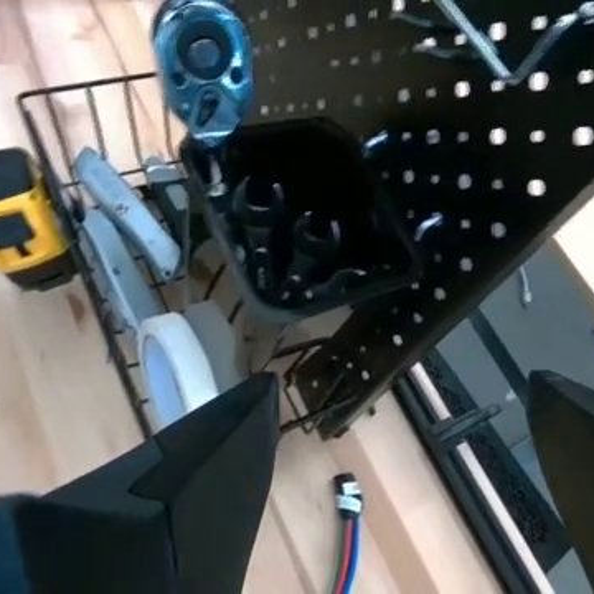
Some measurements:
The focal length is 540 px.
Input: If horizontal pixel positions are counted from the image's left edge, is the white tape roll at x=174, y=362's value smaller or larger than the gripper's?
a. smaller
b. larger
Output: a
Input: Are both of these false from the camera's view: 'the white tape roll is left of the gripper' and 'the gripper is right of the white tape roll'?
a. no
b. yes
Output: a
